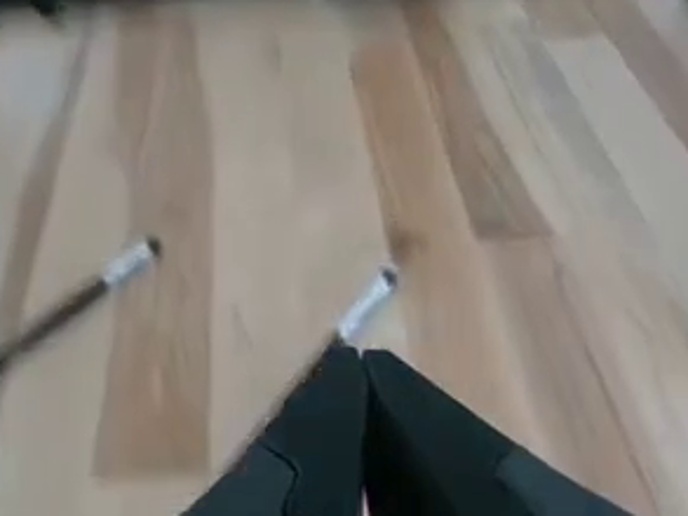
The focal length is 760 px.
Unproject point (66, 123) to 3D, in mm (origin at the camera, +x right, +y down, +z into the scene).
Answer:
(-171, -83, 458)

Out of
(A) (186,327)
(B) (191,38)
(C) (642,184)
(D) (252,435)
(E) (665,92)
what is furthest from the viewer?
(B) (191,38)

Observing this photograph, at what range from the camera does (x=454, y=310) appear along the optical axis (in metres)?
0.35

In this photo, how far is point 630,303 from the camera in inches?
14.08

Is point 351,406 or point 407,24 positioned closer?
point 351,406

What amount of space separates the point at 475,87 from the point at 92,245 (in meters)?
0.25

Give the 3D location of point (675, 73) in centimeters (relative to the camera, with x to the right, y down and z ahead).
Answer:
(20.6, -11.5, 48.9)

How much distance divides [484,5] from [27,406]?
1.360ft

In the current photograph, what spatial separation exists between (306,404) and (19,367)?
283mm

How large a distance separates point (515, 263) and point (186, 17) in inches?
12.51

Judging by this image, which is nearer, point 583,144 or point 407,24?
point 583,144

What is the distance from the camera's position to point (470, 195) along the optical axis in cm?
41.0

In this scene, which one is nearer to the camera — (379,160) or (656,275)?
(656,275)

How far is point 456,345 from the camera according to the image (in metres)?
0.34

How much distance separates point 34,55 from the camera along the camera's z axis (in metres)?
0.51

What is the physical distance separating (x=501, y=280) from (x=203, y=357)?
14.4 centimetres

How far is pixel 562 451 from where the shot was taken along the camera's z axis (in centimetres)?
30.4

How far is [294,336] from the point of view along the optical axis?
0.34 metres

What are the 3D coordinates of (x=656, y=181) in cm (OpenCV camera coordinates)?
(16.5, -4.1, 41.7)

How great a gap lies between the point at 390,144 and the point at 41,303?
211 millimetres

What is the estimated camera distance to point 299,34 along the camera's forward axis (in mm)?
530

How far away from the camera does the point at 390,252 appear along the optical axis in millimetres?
380

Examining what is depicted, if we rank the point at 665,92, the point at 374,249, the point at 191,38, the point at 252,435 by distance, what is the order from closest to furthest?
the point at 252,435 → the point at 374,249 → the point at 665,92 → the point at 191,38
